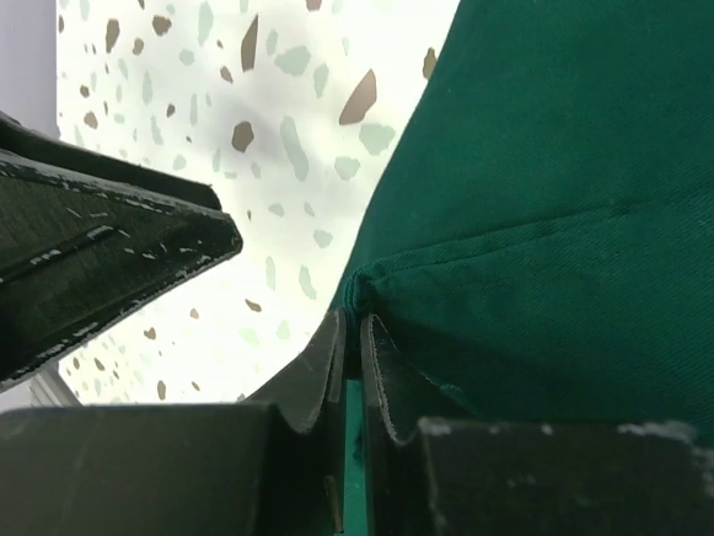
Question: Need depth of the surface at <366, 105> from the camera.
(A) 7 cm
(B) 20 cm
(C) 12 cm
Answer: B

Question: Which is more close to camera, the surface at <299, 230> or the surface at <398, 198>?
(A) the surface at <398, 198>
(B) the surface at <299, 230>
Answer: A

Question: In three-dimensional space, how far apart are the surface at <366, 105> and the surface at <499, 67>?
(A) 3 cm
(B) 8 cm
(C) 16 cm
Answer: B

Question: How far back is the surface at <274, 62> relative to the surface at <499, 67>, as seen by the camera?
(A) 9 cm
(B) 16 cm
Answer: A

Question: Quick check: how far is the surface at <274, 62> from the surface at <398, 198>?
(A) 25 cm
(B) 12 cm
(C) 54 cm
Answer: B

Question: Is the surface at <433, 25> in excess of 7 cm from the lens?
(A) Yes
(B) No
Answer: A

